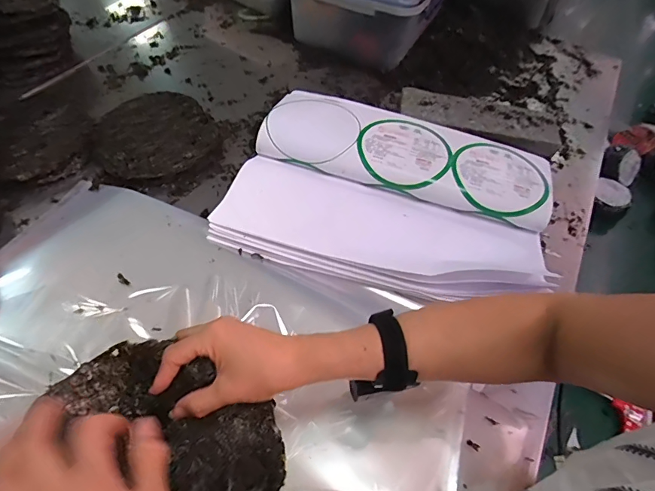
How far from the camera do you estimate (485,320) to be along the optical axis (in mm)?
364

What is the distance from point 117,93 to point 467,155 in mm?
665

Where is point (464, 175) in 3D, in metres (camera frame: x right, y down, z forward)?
(0.223, -0.113, 0.681)

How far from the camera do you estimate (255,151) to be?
72.4 centimetres

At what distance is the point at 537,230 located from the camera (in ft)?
2.22

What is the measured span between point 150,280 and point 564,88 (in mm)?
1018

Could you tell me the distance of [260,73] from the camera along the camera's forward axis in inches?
35.09

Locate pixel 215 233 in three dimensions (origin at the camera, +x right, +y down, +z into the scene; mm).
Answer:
(-158, -16, 591)

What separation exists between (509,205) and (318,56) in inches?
22.65

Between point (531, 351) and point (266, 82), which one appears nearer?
point (531, 351)

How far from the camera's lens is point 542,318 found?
0.36m

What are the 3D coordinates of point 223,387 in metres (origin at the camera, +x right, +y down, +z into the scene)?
(-0.086, 0.118, 0.347)

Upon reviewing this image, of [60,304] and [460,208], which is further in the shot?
[460,208]

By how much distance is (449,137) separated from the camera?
0.75 meters

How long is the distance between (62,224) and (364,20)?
66.9cm

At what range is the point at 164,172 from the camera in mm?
671

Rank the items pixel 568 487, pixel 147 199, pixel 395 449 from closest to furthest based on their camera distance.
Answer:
1. pixel 568 487
2. pixel 395 449
3. pixel 147 199

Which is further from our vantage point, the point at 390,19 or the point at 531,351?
the point at 390,19

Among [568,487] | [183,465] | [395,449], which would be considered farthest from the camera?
[395,449]

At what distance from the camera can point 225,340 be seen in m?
0.35

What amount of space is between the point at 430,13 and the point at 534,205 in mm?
470

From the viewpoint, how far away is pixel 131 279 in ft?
1.80

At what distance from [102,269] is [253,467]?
355 millimetres
